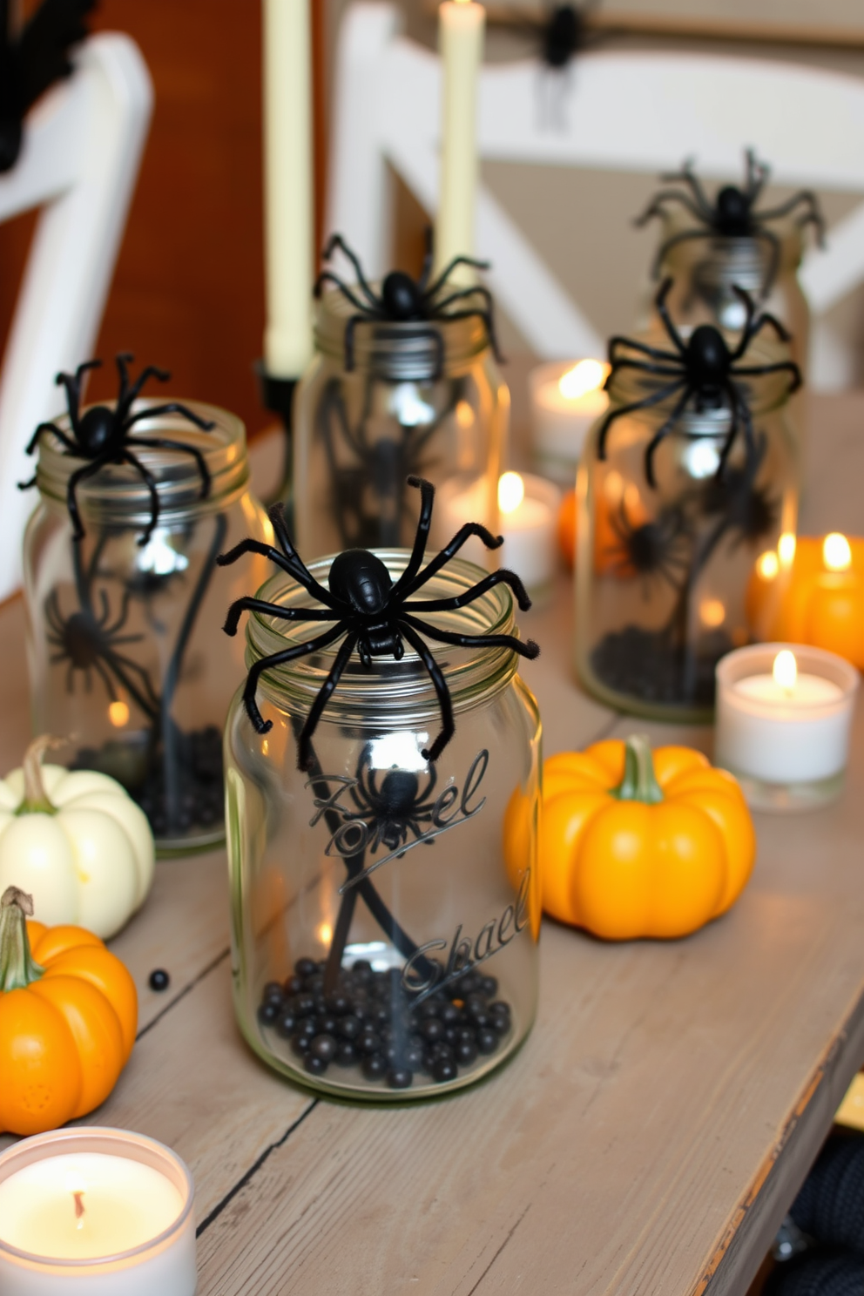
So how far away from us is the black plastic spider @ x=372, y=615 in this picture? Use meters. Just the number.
0.678
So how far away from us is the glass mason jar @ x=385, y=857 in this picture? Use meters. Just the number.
0.715
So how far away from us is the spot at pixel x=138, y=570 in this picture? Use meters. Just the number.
0.832
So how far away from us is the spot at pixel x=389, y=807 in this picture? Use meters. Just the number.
0.708
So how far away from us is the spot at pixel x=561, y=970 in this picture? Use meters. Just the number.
0.786
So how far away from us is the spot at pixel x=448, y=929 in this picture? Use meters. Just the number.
0.730
